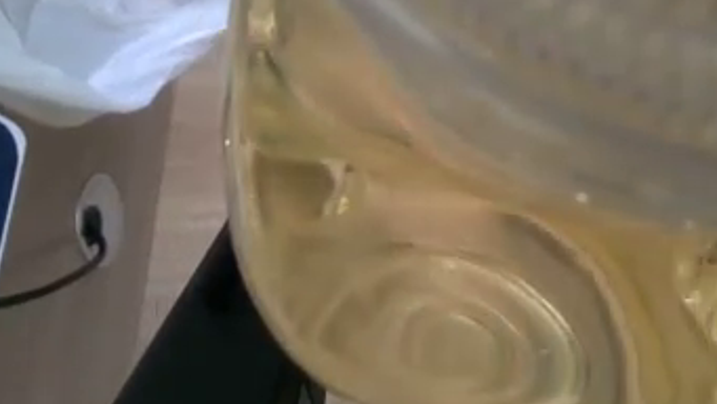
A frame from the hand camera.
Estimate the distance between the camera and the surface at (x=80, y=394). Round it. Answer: 16 in.
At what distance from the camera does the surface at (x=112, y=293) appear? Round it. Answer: 17 in.
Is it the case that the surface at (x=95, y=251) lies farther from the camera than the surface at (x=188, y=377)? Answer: Yes.
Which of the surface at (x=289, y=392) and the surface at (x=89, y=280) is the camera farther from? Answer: The surface at (x=89, y=280).
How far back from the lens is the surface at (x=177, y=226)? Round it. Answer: 20 in.
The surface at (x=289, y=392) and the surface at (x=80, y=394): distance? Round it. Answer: 14 in.
